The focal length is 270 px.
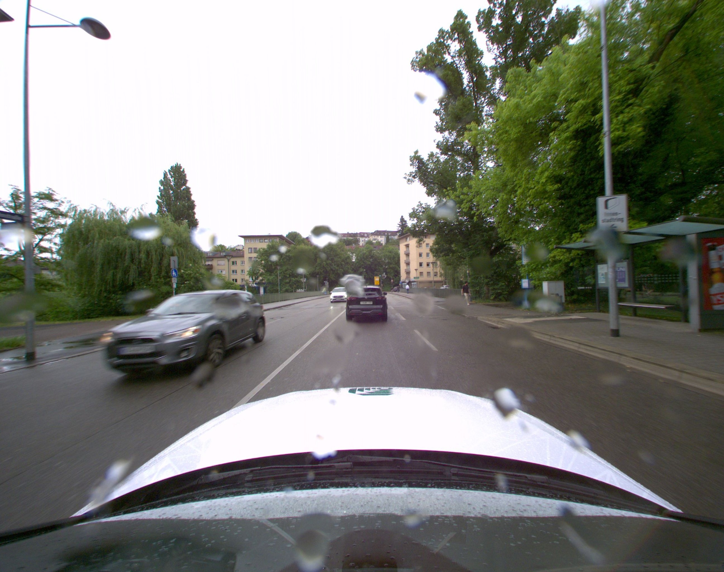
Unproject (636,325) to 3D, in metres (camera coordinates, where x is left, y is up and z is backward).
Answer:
(-7.62, -1.14, -7.65)

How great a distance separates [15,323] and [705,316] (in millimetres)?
33082

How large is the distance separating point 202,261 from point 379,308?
1872cm

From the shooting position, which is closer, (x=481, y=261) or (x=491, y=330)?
(x=491, y=330)

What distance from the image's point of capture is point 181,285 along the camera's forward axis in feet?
65.0

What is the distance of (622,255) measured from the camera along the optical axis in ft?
38.4

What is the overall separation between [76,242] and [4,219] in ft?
53.4

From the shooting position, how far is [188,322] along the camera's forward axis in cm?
536

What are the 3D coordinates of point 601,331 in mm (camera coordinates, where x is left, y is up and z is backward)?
(-6115, -1207, -7065)

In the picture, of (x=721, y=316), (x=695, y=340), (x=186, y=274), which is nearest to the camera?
(x=695, y=340)

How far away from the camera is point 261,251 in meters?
70.6

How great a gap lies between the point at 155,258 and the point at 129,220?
198 inches

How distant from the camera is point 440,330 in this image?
9.21 meters

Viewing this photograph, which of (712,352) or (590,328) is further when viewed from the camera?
(590,328)

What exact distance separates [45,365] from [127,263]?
15.5m

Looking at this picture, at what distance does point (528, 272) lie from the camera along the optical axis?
543 inches

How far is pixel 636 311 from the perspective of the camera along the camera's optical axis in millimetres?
9518

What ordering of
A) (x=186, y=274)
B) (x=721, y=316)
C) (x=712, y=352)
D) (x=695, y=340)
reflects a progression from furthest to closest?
(x=186, y=274), (x=721, y=316), (x=695, y=340), (x=712, y=352)

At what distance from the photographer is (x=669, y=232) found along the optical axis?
26.2ft

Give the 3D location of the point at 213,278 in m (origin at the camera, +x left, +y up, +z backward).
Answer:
(11.96, 0.45, -21.06)

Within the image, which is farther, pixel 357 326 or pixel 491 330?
pixel 357 326

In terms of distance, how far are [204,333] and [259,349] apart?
1.88 metres

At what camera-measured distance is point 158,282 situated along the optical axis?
63.8 feet
